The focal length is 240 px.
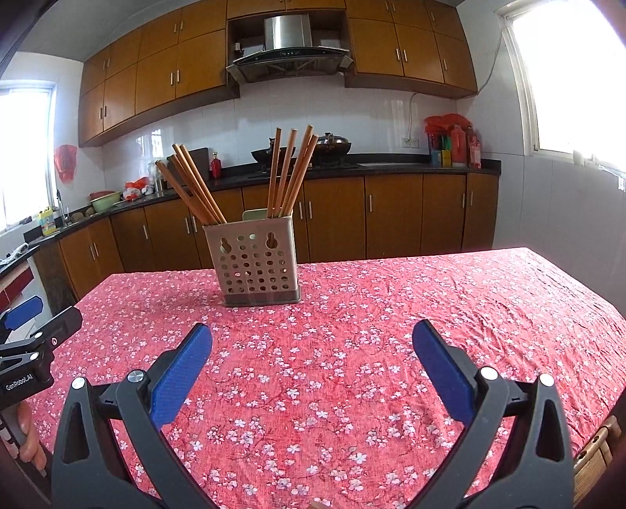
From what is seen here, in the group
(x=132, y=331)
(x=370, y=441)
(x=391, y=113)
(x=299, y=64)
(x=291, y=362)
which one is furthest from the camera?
(x=391, y=113)

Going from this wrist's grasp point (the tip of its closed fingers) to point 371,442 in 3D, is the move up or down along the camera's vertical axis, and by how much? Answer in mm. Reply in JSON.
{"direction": "down", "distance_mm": 130}

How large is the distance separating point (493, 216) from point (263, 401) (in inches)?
82.26

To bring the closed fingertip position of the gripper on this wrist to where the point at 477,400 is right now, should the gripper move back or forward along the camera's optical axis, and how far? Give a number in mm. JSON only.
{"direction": "back", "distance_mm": 77}

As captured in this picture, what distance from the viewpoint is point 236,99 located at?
1.67 metres

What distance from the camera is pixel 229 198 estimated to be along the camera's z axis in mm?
1426

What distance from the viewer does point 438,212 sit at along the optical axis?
5.025 ft

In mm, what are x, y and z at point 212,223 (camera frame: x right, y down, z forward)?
(-145, -45, 329)

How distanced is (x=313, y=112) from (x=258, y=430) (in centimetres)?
207.4

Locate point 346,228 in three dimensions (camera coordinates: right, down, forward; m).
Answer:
(0.218, -0.171, 1.548)

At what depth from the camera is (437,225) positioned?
5.142ft

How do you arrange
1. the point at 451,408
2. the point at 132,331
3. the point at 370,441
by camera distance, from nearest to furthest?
the point at 451,408
the point at 370,441
the point at 132,331

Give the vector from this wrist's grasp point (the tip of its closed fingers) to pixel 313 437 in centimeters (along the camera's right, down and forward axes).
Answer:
(0.0, 12.9, 4.3)

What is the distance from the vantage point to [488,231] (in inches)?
63.16

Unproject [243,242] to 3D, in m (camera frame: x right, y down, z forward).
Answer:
(-0.100, -0.017, 0.343)

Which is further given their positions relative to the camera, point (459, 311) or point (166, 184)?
point (166, 184)

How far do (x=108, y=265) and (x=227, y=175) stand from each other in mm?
1227

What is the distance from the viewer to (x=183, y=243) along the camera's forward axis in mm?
1504

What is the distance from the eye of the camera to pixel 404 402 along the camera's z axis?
0.20 metres

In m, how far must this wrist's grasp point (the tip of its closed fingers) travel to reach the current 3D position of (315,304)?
0.26

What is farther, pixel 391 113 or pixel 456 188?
pixel 391 113

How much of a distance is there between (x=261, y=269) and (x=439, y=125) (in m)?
2.07

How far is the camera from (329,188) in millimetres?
1447

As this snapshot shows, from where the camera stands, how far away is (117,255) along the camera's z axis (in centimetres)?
146.9

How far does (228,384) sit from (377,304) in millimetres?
248

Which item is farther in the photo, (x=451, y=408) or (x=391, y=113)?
(x=391, y=113)

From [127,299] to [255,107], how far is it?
185.9 centimetres
